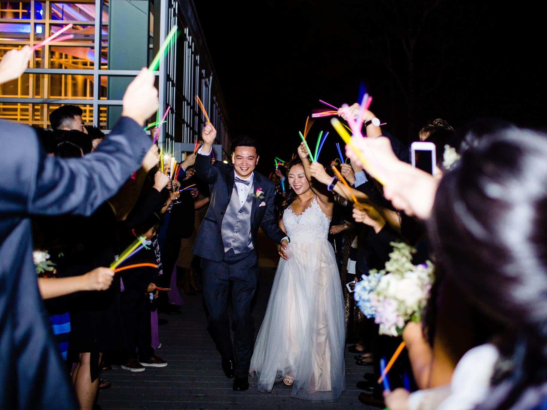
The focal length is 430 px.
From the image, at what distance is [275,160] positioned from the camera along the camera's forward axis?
1486 centimetres

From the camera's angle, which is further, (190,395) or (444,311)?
(190,395)

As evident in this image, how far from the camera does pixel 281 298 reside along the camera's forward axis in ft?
13.9

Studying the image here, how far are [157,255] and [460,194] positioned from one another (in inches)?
172

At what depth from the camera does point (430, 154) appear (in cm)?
241

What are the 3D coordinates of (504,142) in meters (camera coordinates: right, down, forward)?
(0.54, -0.15, 1.01)

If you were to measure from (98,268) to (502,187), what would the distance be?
5.76ft

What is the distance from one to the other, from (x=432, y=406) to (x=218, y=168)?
11.2ft

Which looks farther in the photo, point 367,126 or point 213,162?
point 213,162

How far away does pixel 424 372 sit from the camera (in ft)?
5.14

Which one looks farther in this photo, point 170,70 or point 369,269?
point 170,70

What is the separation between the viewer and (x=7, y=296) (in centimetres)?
131

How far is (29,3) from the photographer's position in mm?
7638

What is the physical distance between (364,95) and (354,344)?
174 inches

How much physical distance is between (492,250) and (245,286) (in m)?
3.47

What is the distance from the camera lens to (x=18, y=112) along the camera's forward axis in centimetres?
834

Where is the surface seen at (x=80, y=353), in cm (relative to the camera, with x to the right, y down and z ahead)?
(-125, 96, 274)

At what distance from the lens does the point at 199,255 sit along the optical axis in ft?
13.8

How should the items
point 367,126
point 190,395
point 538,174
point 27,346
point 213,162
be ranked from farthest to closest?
point 213,162 > point 190,395 > point 367,126 > point 27,346 > point 538,174

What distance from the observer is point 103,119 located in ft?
26.6

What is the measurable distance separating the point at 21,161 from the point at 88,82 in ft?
28.2

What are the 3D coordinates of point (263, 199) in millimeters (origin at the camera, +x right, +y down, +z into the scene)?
(-105, -53, 4409)

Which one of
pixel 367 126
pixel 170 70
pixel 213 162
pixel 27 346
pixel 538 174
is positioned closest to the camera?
pixel 538 174
